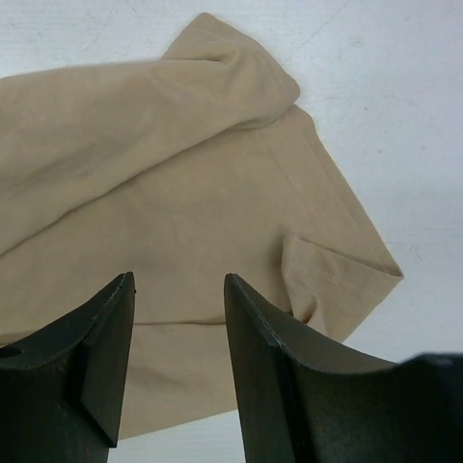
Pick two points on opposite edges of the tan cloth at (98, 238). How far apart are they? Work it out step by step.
Physical size ≈ 24.7 cm
Edge pixels: (9, 78), (198, 418)
Apparent size = √((198 − 9)² + (418 − 78)²) = 389 px
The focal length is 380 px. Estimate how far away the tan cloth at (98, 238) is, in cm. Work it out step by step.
Depth = focal length × physical size ÷ apparent size = 380 × 24.7 ÷ 389 = 24.1 cm
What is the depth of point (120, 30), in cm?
22.1
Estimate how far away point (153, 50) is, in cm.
22.3
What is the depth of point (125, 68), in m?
0.197
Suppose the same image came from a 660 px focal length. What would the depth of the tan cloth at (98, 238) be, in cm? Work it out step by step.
Depth = focal length × physical size ÷ apparent size = 660 × 24.7 ÷ 389 = 41.9 cm
